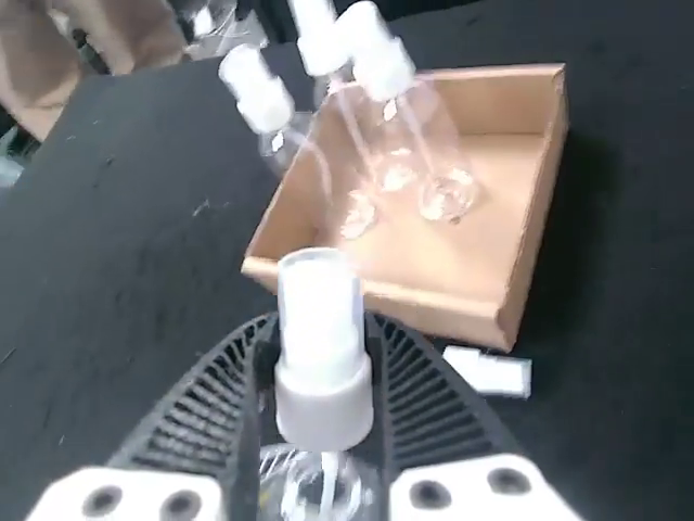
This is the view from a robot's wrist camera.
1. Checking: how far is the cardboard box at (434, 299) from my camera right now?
24.2 centimeters
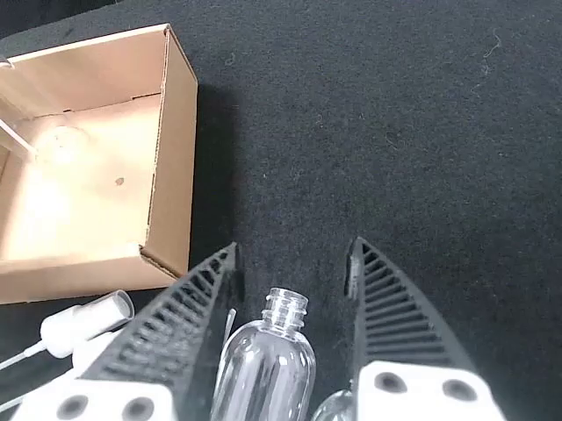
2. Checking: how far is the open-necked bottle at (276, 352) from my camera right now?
16.5 centimeters
